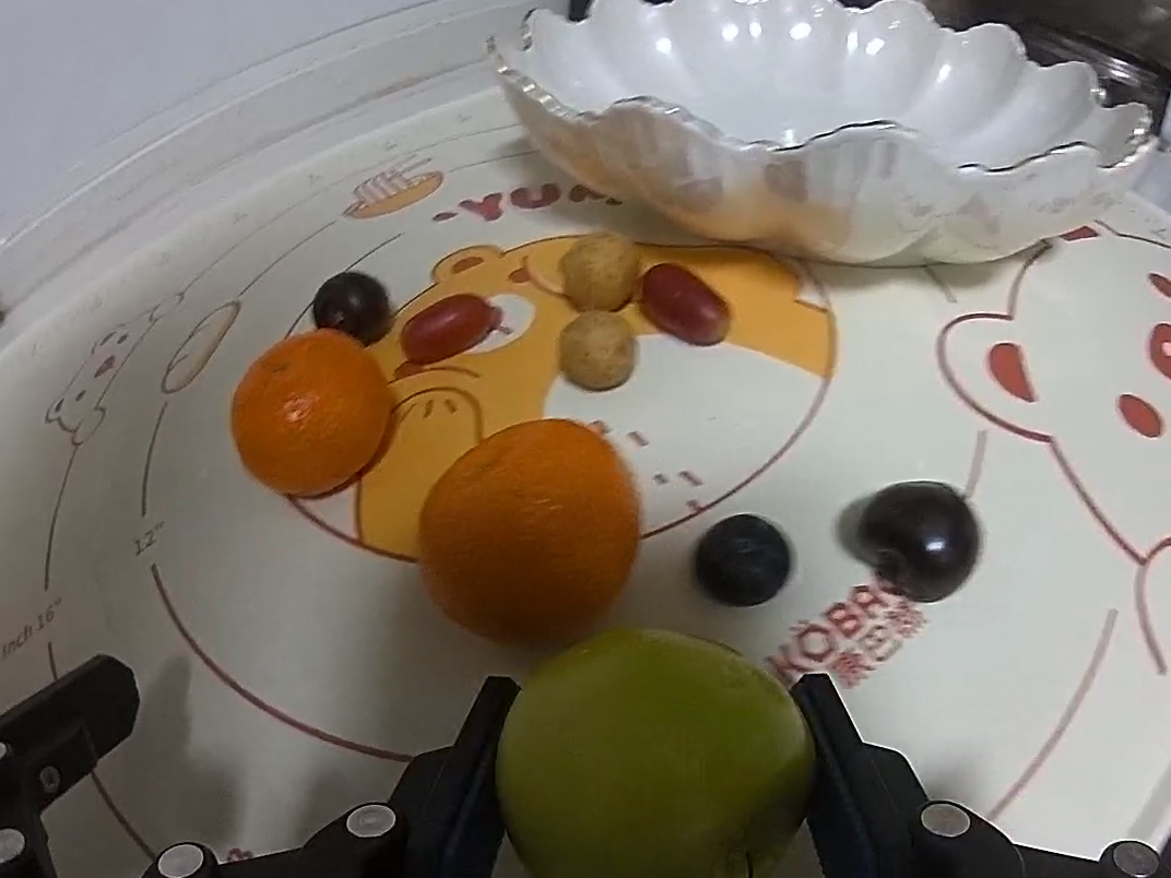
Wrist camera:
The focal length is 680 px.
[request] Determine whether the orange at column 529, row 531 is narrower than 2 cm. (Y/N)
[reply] N
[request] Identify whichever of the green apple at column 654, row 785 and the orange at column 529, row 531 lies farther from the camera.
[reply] the orange
